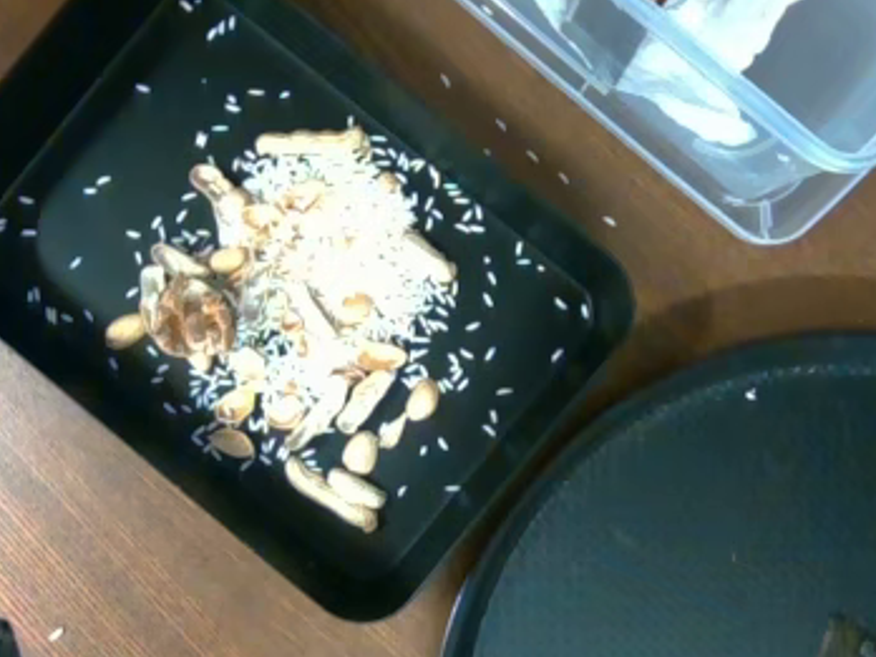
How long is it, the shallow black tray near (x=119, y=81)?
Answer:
Approx. 27.8 cm.
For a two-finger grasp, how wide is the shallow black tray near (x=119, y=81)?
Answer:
Approx. 19.7 cm.
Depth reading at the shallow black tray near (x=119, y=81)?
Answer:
Approx. 38.0 cm.
